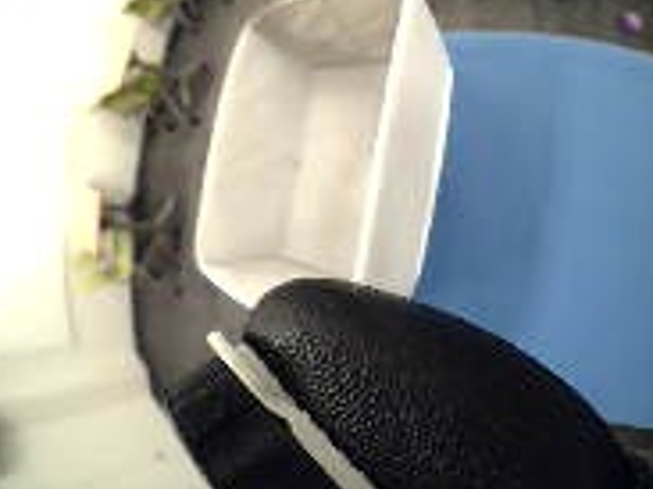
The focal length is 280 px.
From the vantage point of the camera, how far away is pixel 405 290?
0.274 metres

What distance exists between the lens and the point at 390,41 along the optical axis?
0.261 m

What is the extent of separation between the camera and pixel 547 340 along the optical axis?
27.5cm

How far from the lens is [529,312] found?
288 millimetres
